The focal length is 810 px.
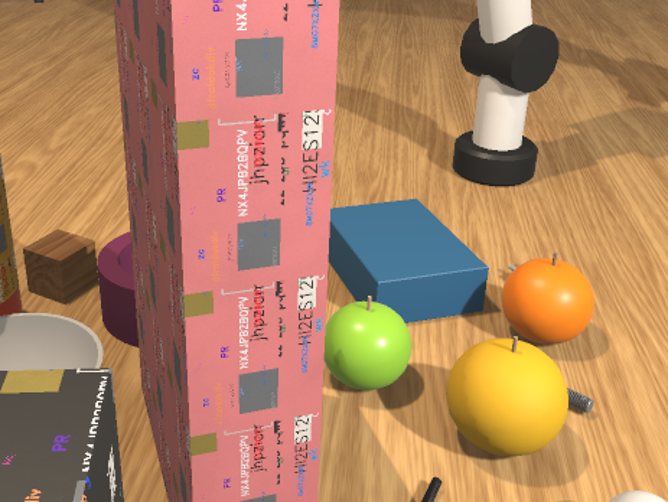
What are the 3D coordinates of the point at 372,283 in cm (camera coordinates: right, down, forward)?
(2.8, 2.4, 60.5)

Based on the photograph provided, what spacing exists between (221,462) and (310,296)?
84 millimetres

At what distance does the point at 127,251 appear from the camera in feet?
2.015

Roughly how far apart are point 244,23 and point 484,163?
617 millimetres

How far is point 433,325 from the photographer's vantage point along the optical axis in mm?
623

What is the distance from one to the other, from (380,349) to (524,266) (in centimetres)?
14.4

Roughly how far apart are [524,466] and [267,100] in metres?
0.314

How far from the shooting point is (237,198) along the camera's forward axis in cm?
28.8

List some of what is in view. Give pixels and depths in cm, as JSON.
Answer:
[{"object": "block", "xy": [61, 266], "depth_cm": 60.5}]

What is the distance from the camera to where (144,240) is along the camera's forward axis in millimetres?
407

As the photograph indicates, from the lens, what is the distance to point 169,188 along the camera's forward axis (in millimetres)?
301

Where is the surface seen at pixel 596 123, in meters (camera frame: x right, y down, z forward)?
(0.334, -0.164, 1.051)

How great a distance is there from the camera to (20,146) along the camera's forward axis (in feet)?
2.978

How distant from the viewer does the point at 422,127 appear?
3.325ft

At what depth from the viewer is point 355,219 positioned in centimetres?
68.5
